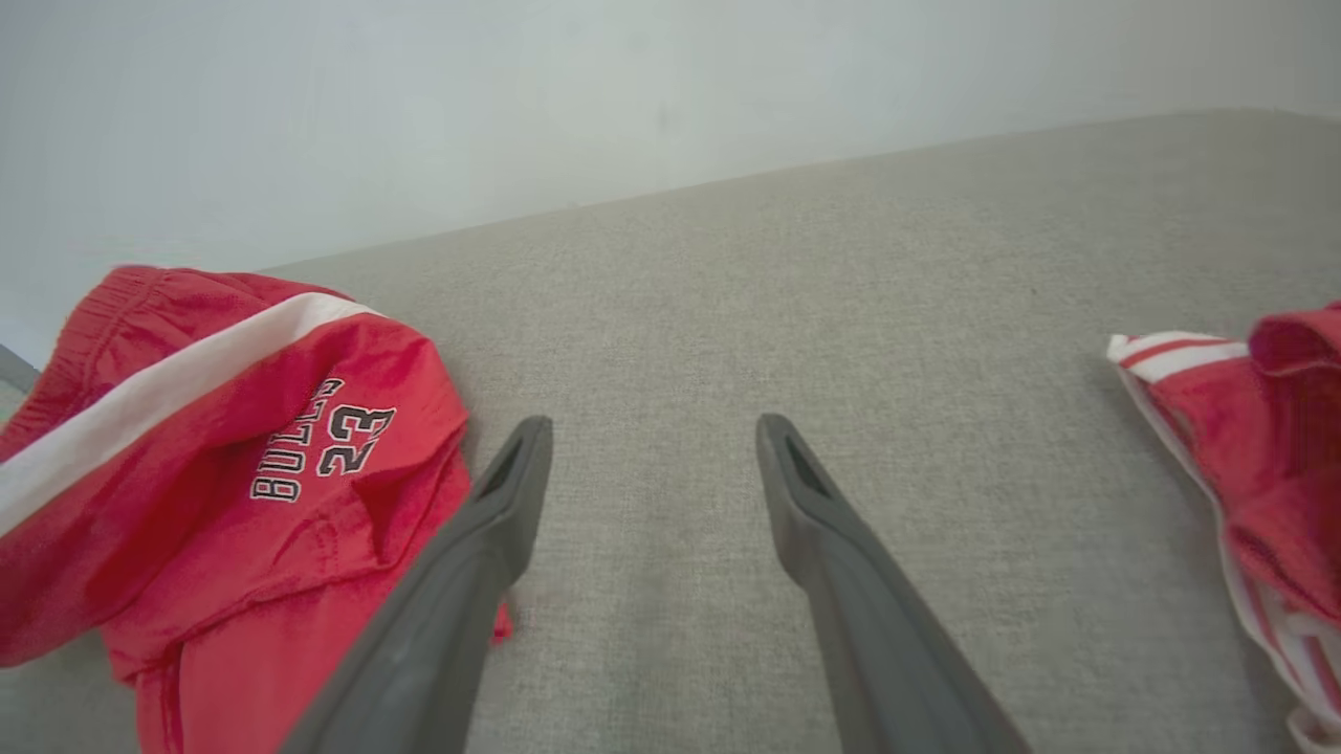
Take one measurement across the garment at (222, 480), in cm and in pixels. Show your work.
Real span ≈ 15.9 cm
Edges: (112, 662), (335, 294)
Apparent span = √((335 − 112)² + (662 − 294)²) = 430 px
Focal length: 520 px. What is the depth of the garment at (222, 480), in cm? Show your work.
Distance = focal length × real span ÷ apparent span = 520 × 15.9 ÷ 430 = 19.2 cm
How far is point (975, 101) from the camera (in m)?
0.423
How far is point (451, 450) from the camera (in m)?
0.200
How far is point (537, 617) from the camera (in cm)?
16.4
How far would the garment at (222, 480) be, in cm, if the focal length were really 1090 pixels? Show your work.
Distance = focal length × real span ÷ apparent span = 1090 × 15.9 ÷ 430 = 40.3 cm
